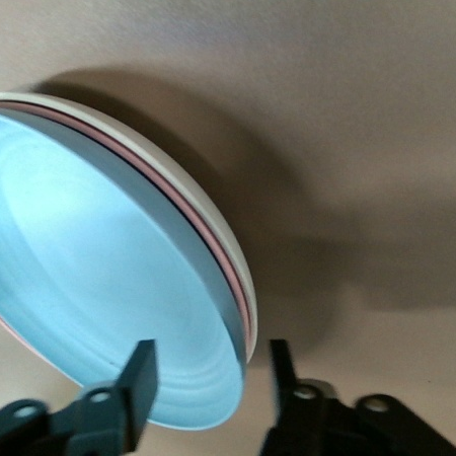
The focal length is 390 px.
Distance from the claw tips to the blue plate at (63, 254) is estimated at 12.3 centimetres.
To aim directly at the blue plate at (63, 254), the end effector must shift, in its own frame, up.
